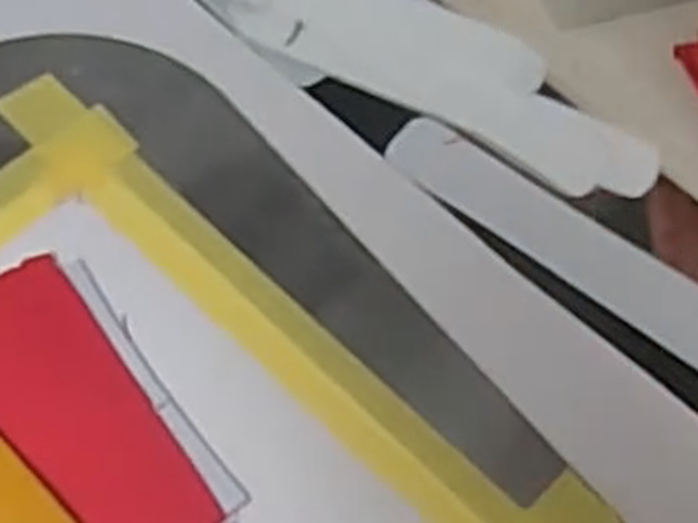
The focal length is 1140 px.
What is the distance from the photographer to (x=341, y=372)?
369mm

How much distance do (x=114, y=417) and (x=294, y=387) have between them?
0.187 ft

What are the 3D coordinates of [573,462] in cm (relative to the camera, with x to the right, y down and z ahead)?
(7.1, 6.4, 36.3)

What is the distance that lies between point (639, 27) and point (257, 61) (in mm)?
169

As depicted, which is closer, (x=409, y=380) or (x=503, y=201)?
(x=409, y=380)

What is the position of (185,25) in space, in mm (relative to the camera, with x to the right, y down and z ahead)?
(-63, -91, 438)

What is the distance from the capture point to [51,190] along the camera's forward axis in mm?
395

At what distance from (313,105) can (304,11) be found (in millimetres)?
45

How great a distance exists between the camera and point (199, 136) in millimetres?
413

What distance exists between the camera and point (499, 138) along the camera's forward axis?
0.426 meters

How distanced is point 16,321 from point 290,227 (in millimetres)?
98

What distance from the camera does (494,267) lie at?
0.394 metres

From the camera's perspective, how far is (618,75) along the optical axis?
0.473 metres

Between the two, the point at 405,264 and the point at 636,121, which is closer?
the point at 405,264

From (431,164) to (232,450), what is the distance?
0.131m

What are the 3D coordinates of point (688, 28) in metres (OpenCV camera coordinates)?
(0.143, -0.098, 0.487)

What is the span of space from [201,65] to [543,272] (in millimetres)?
148

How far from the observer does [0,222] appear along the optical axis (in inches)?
15.27

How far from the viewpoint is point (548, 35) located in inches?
18.97

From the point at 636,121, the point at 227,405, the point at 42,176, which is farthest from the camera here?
the point at 636,121

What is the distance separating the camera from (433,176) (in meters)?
0.415

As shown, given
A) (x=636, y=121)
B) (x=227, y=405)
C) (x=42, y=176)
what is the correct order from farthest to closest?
(x=636, y=121) > (x=42, y=176) > (x=227, y=405)
